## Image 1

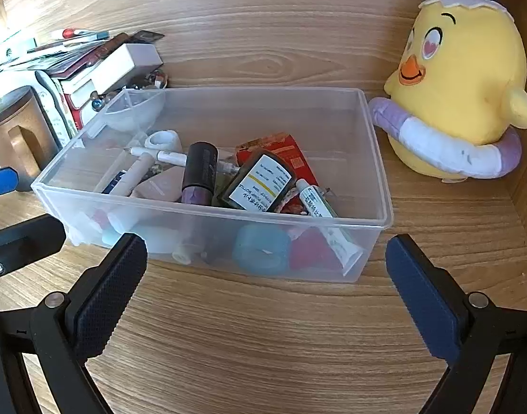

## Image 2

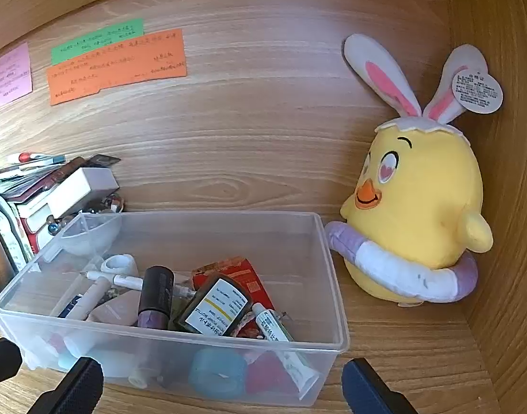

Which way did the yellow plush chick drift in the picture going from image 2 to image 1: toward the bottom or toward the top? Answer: toward the top
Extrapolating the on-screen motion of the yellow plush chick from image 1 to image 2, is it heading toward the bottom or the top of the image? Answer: the bottom
